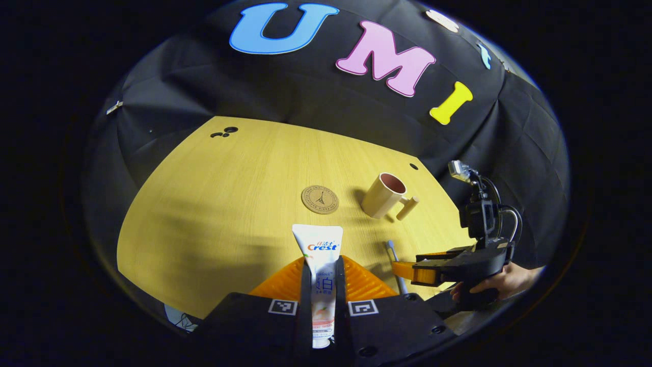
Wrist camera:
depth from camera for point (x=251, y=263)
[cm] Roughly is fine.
23 cm, roughly.
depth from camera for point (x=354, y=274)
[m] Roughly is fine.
Somewhere near 0.11 m.
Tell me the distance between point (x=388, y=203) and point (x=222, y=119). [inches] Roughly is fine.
Roughly 28 in in a straight line.
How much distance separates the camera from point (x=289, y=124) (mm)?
Its depth is about 635 mm.
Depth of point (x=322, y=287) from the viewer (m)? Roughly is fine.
Point (x=322, y=287) sits about 0.11 m away.
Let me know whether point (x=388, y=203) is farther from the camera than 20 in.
no
